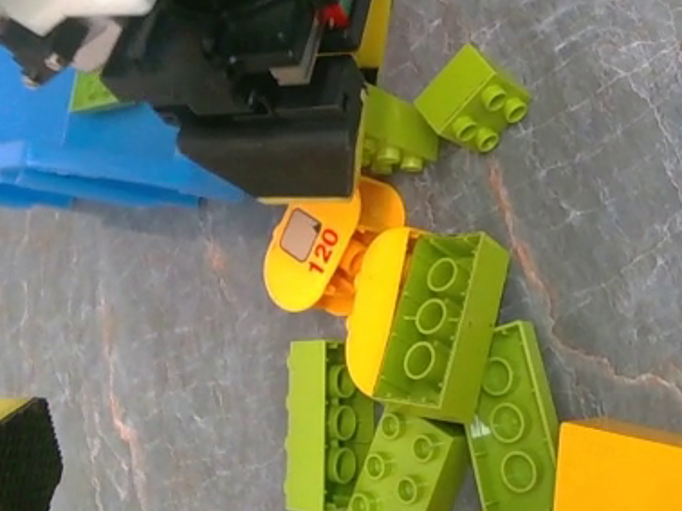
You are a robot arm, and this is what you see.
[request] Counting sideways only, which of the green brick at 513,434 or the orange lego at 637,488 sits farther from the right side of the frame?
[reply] the green brick
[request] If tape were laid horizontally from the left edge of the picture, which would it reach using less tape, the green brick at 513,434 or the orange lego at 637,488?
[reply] the green brick
